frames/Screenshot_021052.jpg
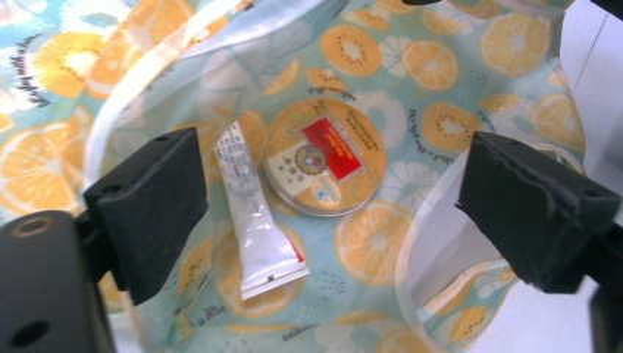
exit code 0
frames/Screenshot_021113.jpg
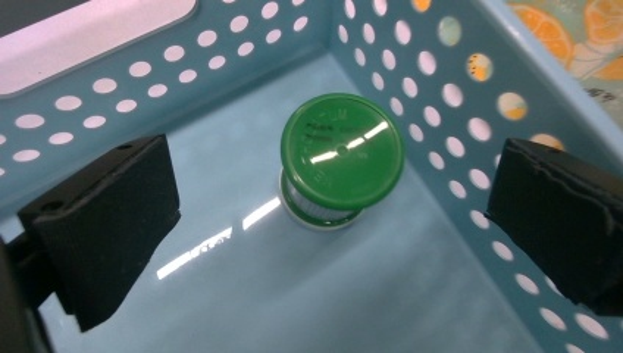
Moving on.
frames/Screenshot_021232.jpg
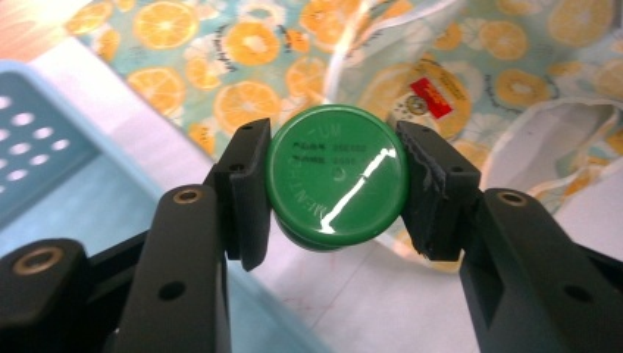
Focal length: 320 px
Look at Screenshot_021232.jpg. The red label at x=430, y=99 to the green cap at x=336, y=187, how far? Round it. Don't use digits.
twenty centimetres
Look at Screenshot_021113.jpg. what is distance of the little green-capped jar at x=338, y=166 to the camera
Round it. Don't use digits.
ten centimetres
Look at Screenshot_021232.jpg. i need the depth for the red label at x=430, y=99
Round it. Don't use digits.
twenty-five centimetres
